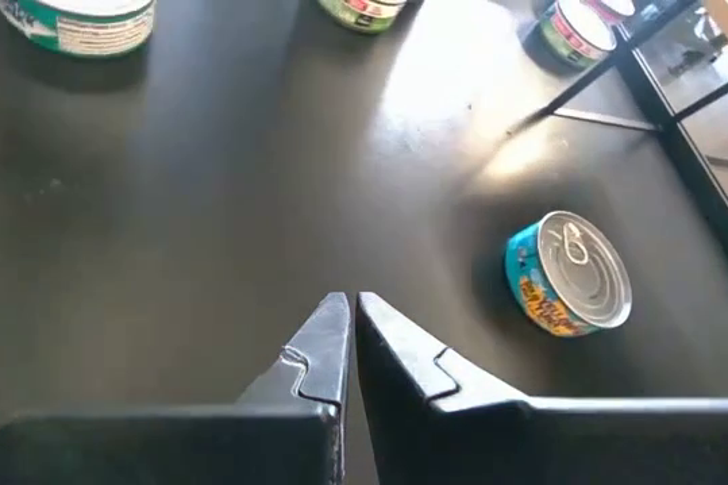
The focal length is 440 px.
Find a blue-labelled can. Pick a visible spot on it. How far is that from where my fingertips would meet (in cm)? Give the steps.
Where the fingertips would meet: at (359, 318), depth ≈ 10.9 cm
Blue-labelled can: at (567, 277), depth ≈ 29.5 cm
Ahead = object depth - fingertip depth = 29.5 - 10.9 = 18.6 cm
Right of the fingertips ≈ 15.9 cm
Down from the fingertips ≈ 0.4 cm
Distance = √(ahead² + right² + down²) = √(18.6² + 15.9² + 0.4²) = 24.5 cm
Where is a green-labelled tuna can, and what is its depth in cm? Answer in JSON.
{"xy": [577, 33], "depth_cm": 47.8}
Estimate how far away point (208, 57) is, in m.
0.29
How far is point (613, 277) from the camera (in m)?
0.31
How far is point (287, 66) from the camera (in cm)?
31.5
